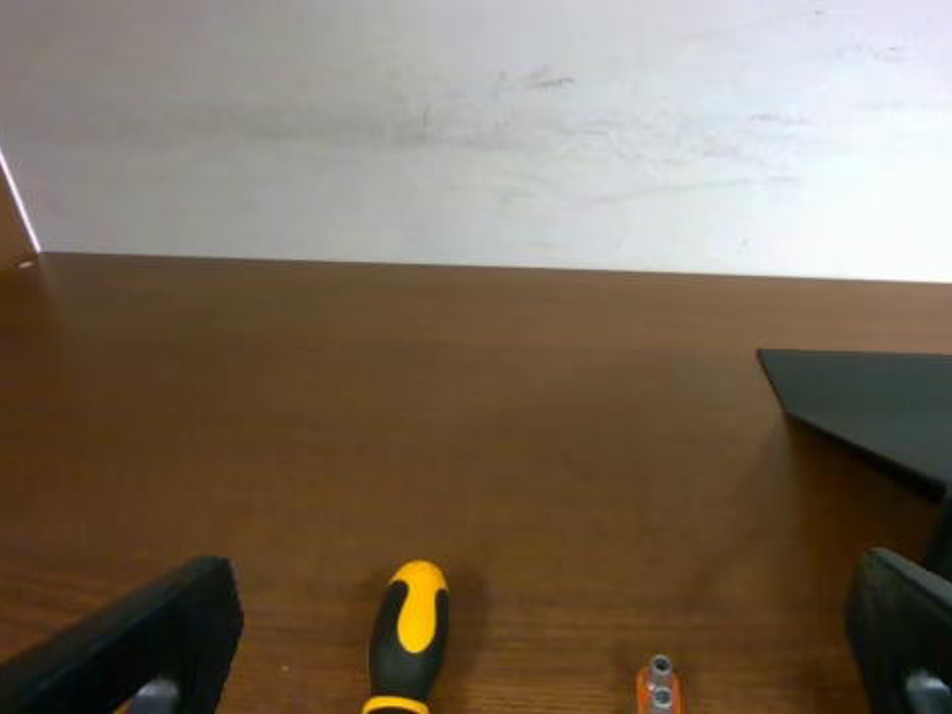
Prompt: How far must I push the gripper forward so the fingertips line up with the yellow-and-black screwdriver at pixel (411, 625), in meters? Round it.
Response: The forward distance from the fingertips along the tool axis to the yellow-and-black screwdriver at pixel (411, 625) is 0.11 m.

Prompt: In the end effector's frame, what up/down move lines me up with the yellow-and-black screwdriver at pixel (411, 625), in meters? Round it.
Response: For the arm to point straight at the yellow-and-black screwdriver at pixel (411, 625), its up/down shift in the gripper's own frame is 0.13 m down.

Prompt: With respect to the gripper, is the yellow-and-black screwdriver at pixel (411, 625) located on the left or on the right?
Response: In this image, the yellow-and-black screwdriver at pixel (411, 625) sits on the gripper's left.

